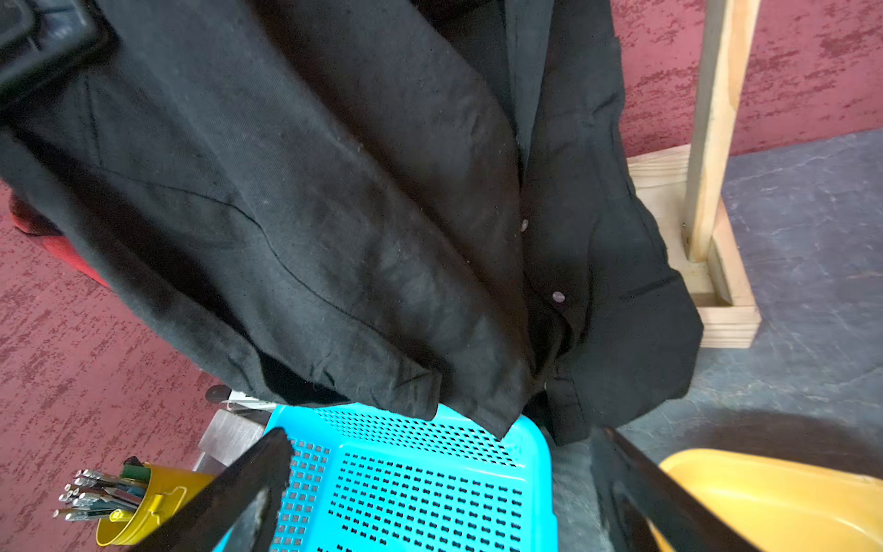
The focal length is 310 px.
How far in the gripper's pointing direction does the shirt hem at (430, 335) lie beyond the fingertips?
82 mm.

Relative to the gripper, how far over to the left or right is the shirt hem?
5 mm to the left.

